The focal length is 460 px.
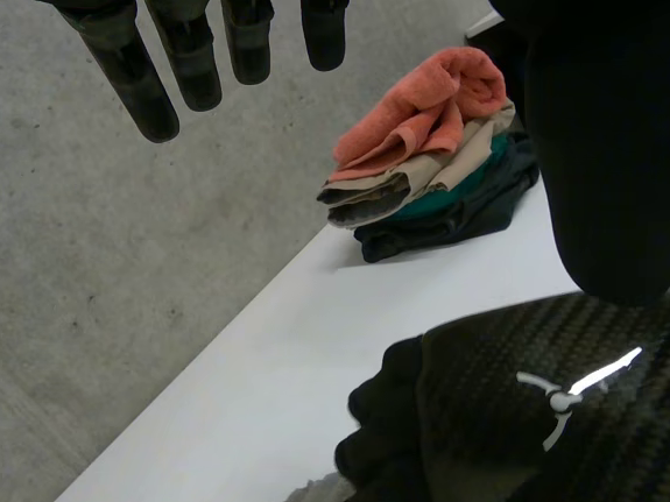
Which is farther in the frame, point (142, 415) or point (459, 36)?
point (459, 36)

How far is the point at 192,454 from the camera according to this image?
0.48 m

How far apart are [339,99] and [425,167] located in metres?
0.60

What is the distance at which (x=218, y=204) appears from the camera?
30.84 inches

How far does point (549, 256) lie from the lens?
448 mm

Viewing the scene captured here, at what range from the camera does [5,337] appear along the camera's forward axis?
0.55m

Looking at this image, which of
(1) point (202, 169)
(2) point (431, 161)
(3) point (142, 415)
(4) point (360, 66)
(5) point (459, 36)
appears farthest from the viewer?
(5) point (459, 36)

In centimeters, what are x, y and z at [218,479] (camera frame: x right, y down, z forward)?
(-10.6, 20.8, 41.8)

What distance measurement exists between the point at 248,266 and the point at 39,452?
1.289 feet

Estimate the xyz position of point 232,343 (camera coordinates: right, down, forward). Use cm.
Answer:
(-15.2, 13.7, 68.3)

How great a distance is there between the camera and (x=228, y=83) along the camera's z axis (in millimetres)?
831

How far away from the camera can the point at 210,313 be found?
0.74 m

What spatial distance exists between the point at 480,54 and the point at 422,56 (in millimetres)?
888

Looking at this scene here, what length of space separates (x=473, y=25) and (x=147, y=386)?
5.257 feet

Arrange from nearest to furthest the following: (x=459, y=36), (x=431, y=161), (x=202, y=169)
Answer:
1. (x=431, y=161)
2. (x=202, y=169)
3. (x=459, y=36)

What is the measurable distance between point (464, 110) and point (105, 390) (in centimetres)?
59.4

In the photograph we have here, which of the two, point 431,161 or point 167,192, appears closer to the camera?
point 431,161

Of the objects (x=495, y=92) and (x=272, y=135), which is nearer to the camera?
(x=495, y=92)

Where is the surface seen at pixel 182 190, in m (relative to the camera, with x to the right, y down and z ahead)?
(-0.246, -0.098, 0.738)

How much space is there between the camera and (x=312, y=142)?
970 mm

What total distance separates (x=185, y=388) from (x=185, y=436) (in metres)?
0.12

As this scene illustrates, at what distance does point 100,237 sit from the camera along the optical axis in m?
0.64

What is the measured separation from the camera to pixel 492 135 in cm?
58.2
